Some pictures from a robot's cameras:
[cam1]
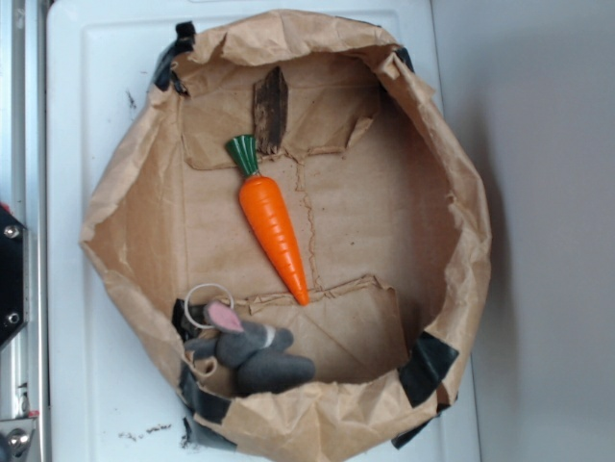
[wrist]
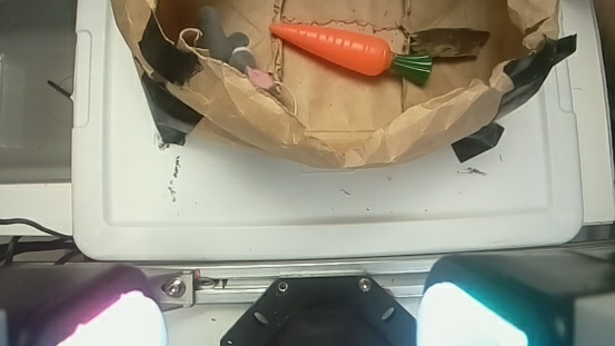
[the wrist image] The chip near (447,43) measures 22 mm across.
